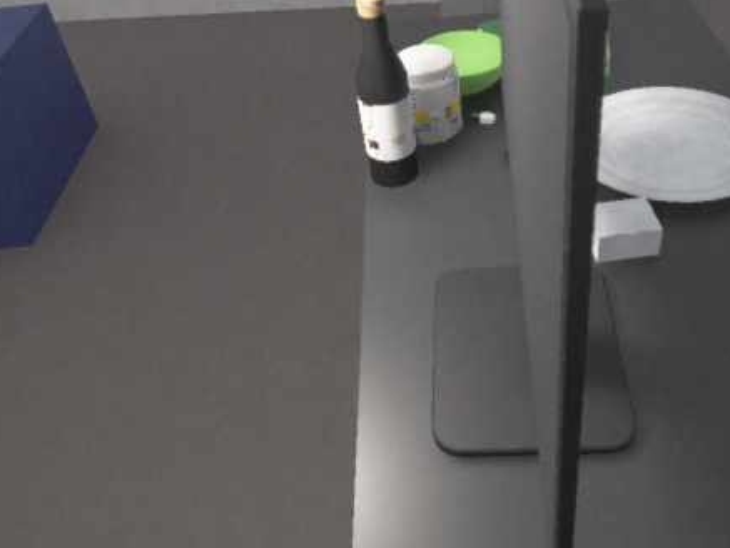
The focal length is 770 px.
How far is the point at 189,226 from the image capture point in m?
2.42

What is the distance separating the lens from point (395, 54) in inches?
32.60

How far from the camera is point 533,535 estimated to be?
0.59 meters

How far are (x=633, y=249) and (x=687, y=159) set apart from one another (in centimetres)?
18.7

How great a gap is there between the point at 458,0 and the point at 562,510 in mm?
2533

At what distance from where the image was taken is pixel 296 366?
6.361 feet

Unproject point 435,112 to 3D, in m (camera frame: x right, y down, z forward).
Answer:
(0.088, -0.202, 0.943)

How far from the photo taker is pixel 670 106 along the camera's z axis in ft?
3.13

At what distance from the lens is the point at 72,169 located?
8.952ft

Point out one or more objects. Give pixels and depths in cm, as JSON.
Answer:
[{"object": "monitor", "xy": [490, 298], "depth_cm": 75.6}, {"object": "box", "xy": [625, 231], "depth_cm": 75.9}, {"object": "plate", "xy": [684, 144], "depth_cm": 90.1}, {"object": "bottle", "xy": [385, 97], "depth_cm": 84.0}]

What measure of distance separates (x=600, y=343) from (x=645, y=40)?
2.023 feet

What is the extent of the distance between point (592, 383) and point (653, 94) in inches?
19.11

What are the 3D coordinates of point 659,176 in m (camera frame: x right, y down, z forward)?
(0.342, -0.113, 0.864)

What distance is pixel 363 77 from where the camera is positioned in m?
0.83

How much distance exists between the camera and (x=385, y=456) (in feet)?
2.15
